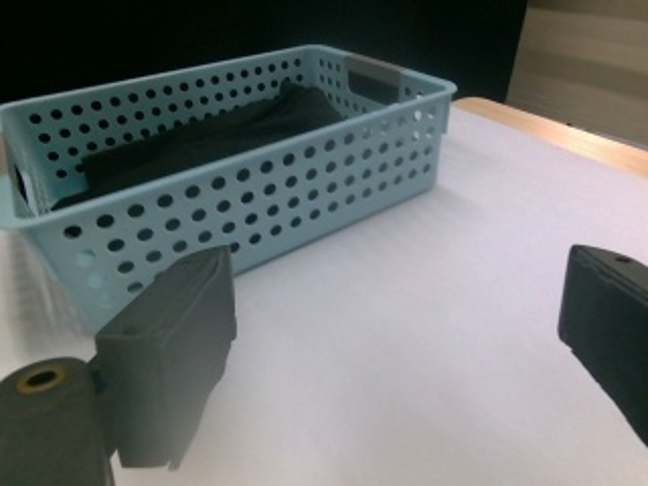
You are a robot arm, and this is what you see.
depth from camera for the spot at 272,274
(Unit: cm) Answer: 29.4
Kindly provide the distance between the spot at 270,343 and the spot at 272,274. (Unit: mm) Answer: 58
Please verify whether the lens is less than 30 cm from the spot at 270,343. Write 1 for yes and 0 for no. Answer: 1
